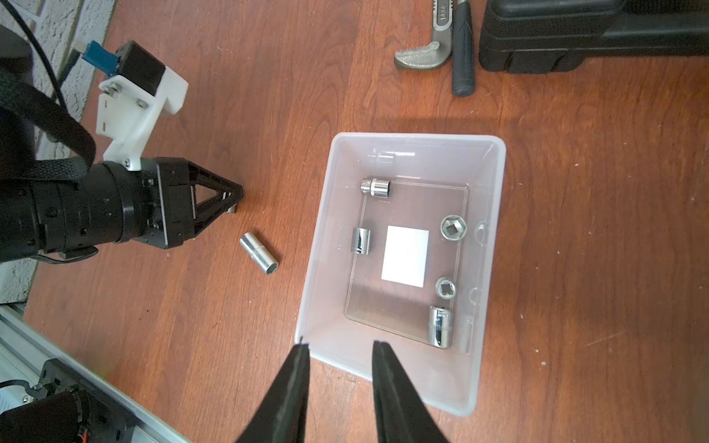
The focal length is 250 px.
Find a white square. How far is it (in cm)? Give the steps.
Pixel: (407, 240)
Endpoints: (402, 282), (409, 228)
Apparent size = √((409 − 402)² + (282 − 228)²) = 54 px
Actual size ≈ 4.5 cm
Distance from the camera = focal length × actual size ÷ apparent size = 250 × 4.5 ÷ 54 = 20.8 cm
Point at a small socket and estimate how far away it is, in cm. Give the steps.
Pixel: (375, 186)
Endpoints: (360, 185), (389, 189)
Apparent size = √((389 − 360)² + (189 − 185)²) = 29 px
Actual size ≈ 2.7 cm
Distance from the camera = focal length × actual size ÷ apparent size = 250 × 2.7 ÷ 29 = 23.3 cm
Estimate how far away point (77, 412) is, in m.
0.30
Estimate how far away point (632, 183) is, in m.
0.18
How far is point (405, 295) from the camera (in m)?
0.21
